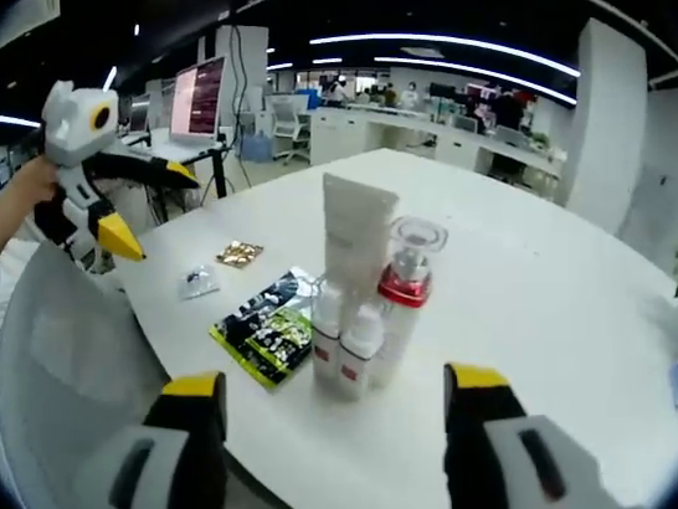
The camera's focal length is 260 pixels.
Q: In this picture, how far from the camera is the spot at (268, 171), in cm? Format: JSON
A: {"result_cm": 299.5}
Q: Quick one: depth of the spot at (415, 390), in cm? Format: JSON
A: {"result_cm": 23.2}
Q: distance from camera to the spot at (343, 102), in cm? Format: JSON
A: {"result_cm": 406.8}
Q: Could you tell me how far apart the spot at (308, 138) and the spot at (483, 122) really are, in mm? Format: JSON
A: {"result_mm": 2644}
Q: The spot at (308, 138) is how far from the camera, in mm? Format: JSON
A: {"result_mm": 3197}
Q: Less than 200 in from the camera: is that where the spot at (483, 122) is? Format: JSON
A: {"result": true}
